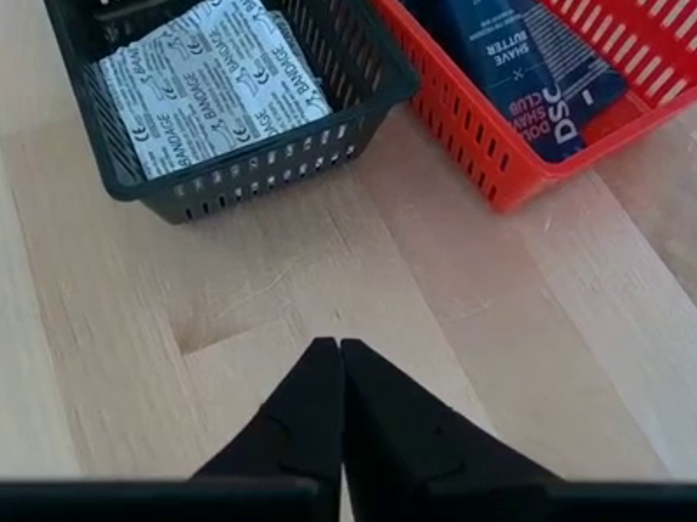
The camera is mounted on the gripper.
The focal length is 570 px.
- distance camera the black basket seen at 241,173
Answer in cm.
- 19.9 cm.
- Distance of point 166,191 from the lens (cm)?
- 18.5 cm.
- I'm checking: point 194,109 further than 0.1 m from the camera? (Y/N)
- Y.
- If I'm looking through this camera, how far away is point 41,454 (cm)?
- 19.0 cm.
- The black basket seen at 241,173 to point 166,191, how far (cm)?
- 2.8 cm.
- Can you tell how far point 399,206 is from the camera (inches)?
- 9.4 in.
